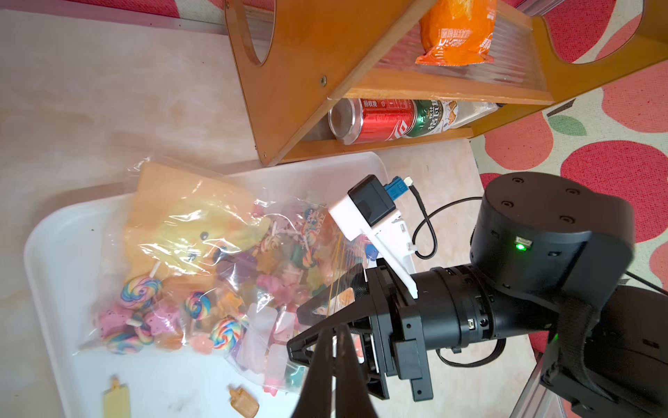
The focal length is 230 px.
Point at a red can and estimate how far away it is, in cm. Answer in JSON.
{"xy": [363, 119], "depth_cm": 27.0}
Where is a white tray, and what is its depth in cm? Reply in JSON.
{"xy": [179, 384], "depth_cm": 20.6}
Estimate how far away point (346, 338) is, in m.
0.085
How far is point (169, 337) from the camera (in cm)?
19.8
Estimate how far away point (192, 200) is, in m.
0.221
